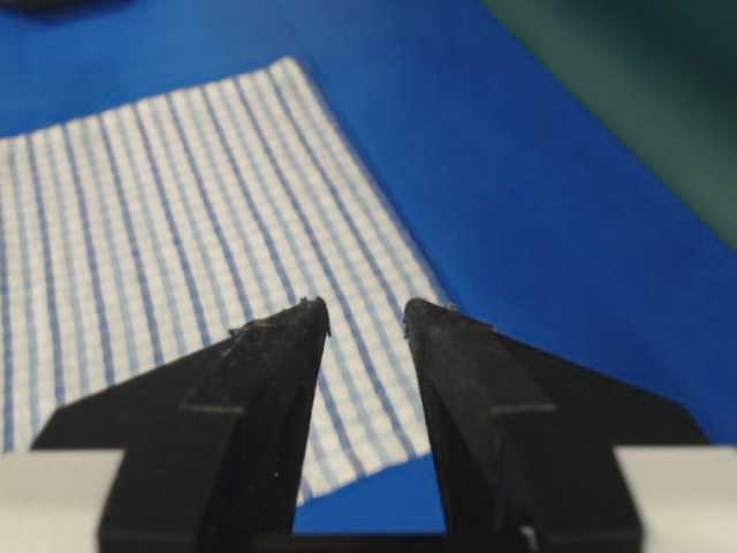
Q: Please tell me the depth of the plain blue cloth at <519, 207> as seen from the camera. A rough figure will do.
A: 48 centimetres
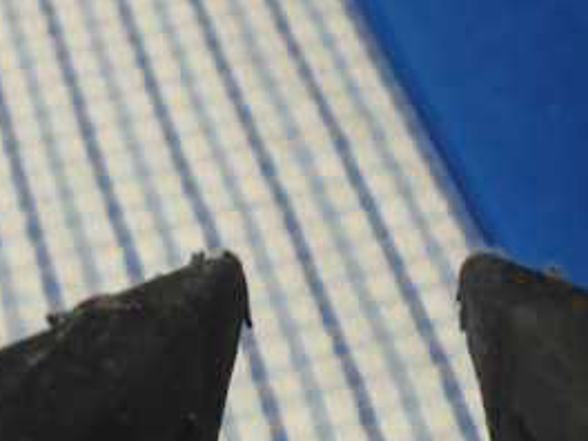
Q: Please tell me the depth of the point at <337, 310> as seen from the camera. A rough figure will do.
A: 45 centimetres
